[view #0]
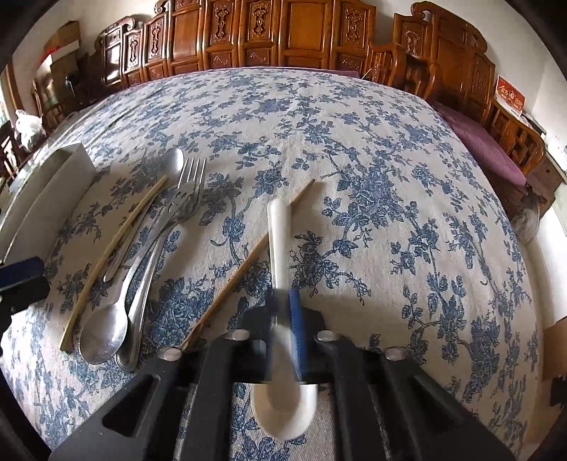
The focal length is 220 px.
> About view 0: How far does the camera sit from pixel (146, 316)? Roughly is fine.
12 centimetres
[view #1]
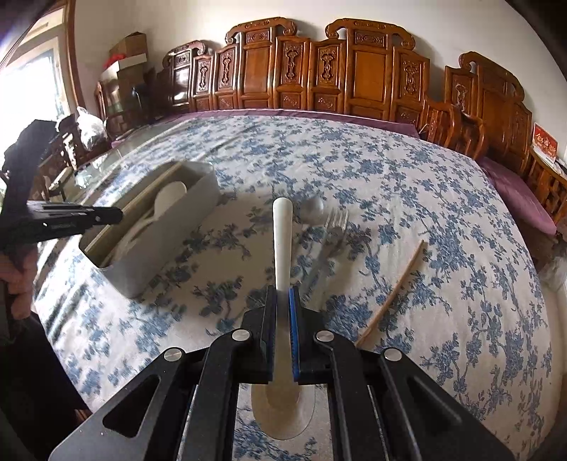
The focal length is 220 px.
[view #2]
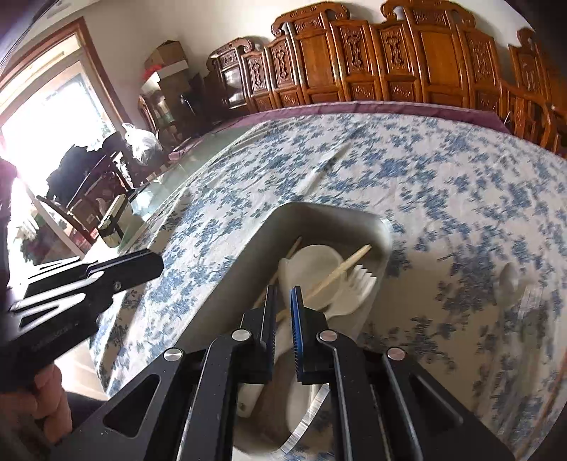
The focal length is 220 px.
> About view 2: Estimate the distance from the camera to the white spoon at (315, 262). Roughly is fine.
20 centimetres
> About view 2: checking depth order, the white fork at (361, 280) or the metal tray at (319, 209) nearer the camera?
The white fork
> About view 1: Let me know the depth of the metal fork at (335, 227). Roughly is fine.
26 centimetres
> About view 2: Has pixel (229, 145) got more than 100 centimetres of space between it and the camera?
No
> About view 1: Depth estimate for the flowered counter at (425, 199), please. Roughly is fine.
30 centimetres
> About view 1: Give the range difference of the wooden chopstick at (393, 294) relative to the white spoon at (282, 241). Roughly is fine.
5 centimetres
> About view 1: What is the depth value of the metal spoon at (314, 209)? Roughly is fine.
29 centimetres
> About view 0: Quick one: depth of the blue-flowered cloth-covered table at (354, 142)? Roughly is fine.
23 centimetres
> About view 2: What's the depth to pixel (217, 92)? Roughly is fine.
146 centimetres
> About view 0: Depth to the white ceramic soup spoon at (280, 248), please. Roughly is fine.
14 centimetres
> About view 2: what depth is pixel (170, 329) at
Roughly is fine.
23 centimetres
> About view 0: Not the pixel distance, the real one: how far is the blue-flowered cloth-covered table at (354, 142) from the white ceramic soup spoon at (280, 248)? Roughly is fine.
17 centimetres
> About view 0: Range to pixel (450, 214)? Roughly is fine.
17 centimetres
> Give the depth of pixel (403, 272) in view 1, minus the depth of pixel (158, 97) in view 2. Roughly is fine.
-113 centimetres
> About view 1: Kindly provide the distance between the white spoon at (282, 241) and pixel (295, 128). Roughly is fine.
50 centimetres
